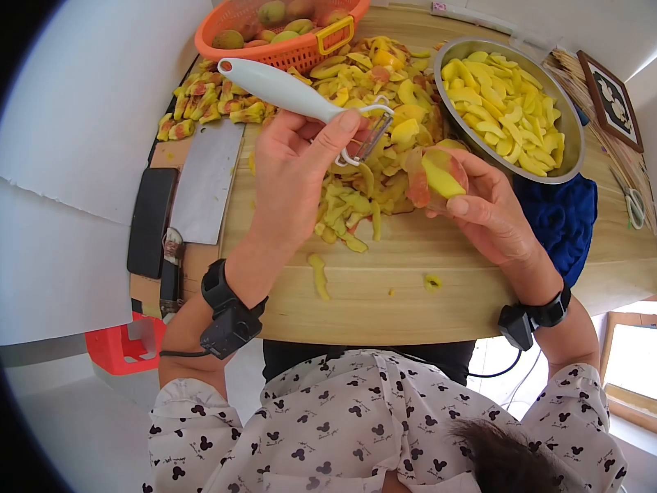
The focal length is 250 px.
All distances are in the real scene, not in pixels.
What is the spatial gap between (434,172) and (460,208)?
35 millimetres

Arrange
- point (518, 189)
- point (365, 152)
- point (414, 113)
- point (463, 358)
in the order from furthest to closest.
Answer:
point (463, 358), point (518, 189), point (414, 113), point (365, 152)

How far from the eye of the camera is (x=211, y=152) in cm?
31.7

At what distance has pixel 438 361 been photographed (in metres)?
0.428

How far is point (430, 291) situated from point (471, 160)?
0.508 feet

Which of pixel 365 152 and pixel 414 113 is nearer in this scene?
pixel 365 152

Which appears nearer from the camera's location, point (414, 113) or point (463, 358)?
point (414, 113)

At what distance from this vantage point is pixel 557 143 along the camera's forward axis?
0.220 m

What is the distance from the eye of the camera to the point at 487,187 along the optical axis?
202mm

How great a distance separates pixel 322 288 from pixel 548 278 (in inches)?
10.13

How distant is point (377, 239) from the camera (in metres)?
0.286

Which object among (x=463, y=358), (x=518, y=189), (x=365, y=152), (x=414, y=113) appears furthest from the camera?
(x=463, y=358)

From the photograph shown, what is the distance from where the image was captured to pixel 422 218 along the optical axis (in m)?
0.288

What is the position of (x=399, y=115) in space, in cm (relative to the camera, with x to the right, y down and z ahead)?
(7.5, -14.8, 24.8)

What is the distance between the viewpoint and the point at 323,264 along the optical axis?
0.952 ft

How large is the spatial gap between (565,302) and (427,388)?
203 millimetres

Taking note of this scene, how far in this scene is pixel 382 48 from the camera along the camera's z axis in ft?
0.781

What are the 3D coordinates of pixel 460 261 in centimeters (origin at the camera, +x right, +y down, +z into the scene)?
(15.5, 1.8, 27.0)

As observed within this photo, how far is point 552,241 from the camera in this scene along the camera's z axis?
229mm

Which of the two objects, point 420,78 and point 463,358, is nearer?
point 420,78

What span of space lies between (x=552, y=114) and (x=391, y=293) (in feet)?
1.150

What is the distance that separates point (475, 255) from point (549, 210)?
0.121m

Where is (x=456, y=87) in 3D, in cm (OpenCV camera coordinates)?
(15.2, -20.1, 24.0)
